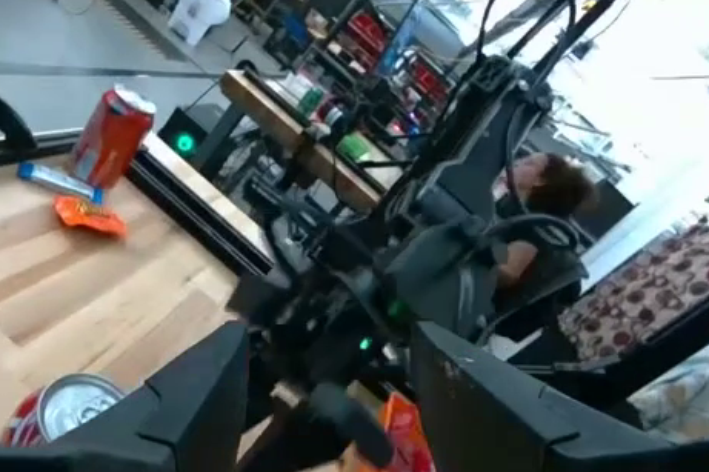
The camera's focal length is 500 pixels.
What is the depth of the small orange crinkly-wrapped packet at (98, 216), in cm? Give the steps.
Actual size ≈ 8.1 cm
Endpoints: (54, 208), (123, 221)
Size in pixels = √((123 − 54)² + (221 − 208)²) = 70 px
Distance = focal length × actual size / size in pixels = 500 × 8.1 / 70 = 57.9 cm
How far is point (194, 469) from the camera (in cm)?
6.4
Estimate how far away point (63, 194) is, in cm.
57.8
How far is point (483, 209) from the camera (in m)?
0.389
